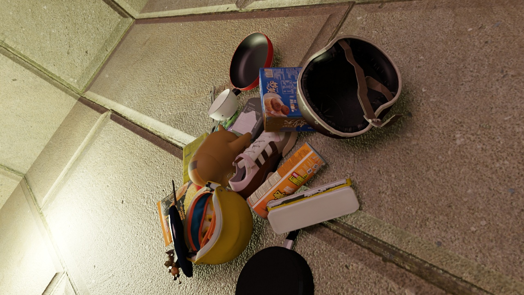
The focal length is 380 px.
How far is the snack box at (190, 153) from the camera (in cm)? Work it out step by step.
Opposite edges: (203, 133), (183, 183)
Physical span across the view ≈ 18.4 cm
Span in pixels = √((203 − 183)² + (183 − 133)²) = 54 px
Distance = focal length × physical span ÷ span in pixels = 380 × 18.4 ÷ 54 = 129.5 cm
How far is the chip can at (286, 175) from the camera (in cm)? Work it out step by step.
Opposite edges: (253, 211), (316, 151)
Physical span across the view ≈ 22.2 cm
Span in pixels = √((316 − 253)² + (211 − 151)²) = 87 px
Distance = focal length × physical span ÷ span in pixels = 380 × 22.2 ÷ 87 = 97.0 cm
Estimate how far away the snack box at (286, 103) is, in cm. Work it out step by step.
Opposite edges: (286, 67), (286, 131)
Physical span across the view ≈ 18.2 cm
Span in pixels = 131 − 67 = 64 px
Distance = focal length × physical span ÷ span in pixels = 380 × 18.2 ÷ 64 = 108.1 cm
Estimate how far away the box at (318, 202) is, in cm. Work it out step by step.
Opposite edges: (268, 221), (355, 194)
Physical span across the view ≈ 21.5 cm
Span in pixels = √((355 − 268)² + (221 − 194)²) = 91 px
Distance = focal length × physical span ÷ span in pixels = 380 × 21.5 ÷ 91 = 89.8 cm
